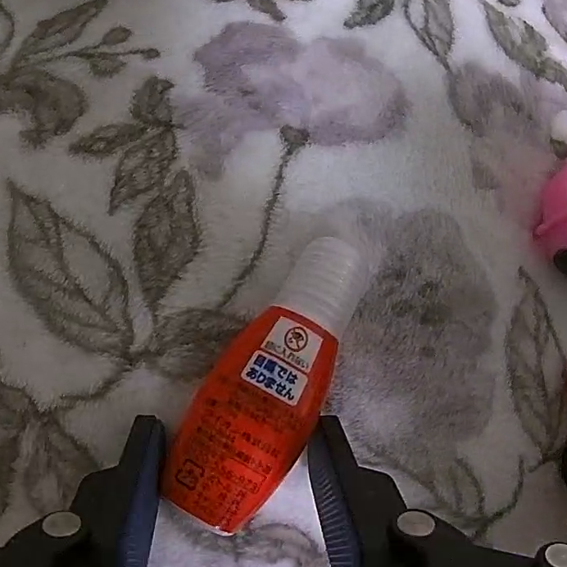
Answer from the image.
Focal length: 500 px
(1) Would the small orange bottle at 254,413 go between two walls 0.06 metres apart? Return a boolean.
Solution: True
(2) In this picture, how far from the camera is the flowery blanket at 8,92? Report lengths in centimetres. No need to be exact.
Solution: About 14 centimetres.
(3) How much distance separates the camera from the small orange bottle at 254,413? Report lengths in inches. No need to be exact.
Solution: About 4 inches.
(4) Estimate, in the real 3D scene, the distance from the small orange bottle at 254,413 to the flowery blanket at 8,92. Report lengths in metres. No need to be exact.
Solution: About 0.12 metres.
